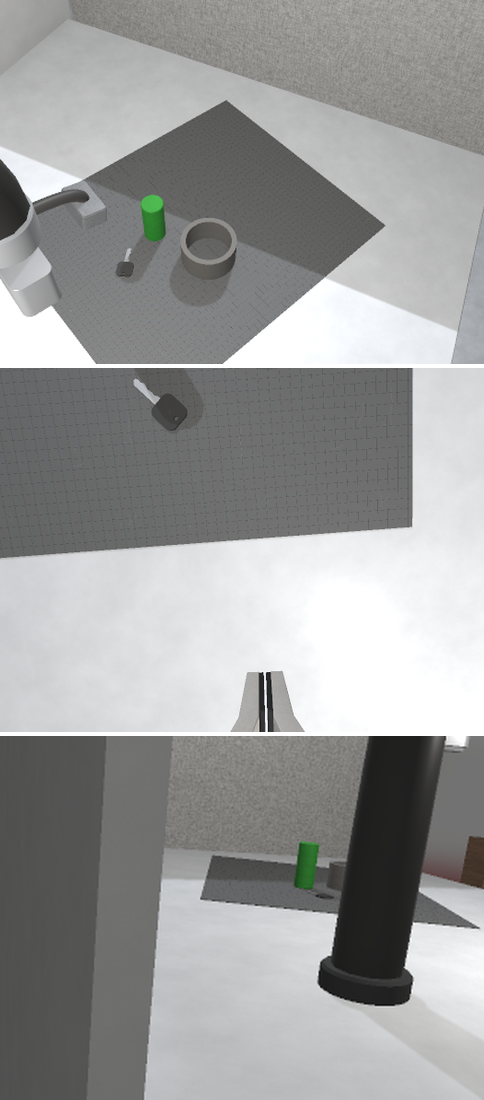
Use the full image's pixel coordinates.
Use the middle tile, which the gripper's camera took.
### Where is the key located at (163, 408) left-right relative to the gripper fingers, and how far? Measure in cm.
left by 8.9 cm

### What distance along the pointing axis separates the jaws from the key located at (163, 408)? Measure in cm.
16.6 cm

